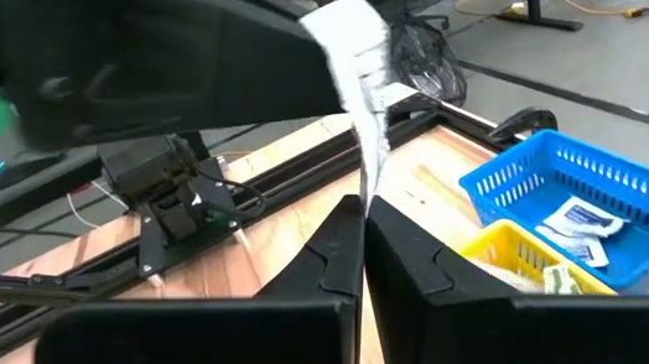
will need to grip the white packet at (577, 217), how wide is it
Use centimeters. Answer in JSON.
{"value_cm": 4.7}

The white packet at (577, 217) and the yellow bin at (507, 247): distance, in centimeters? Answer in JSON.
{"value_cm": 9.6}

